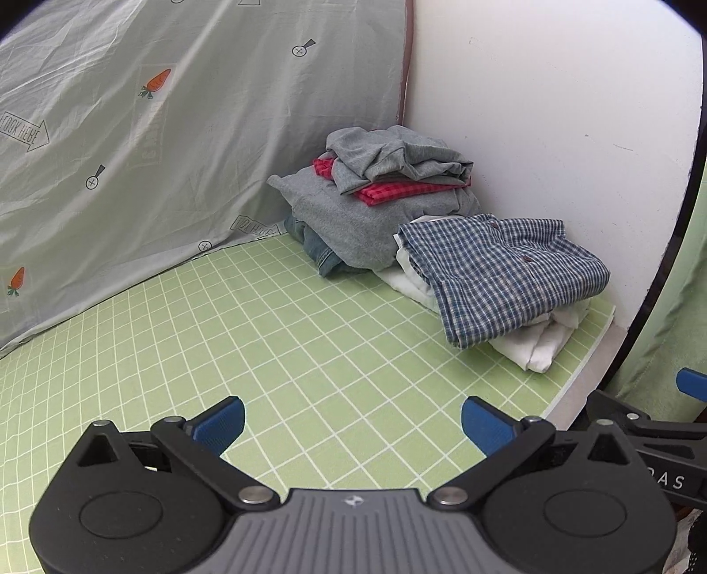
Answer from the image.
Operator: Locate a white wall and estimate the distance from the camera (cm).
Robot: <553, 111>, 41.4 centimeters
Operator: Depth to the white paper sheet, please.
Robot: I can't answer that: there isn't a white paper sheet in the photo.
Operator: Measure how far point <332, 442> and point <393, 482> are from each other.
Robot: 7.9 centimeters
Operator: What is the distance between the camera and point <70, 310>?
Robot: 51.2 centimeters
Operator: Give a pixel on a folded blue checked shirt, and its distance along the optical axis in cm.
Robot: <499, 270>, 39.4 centimeters
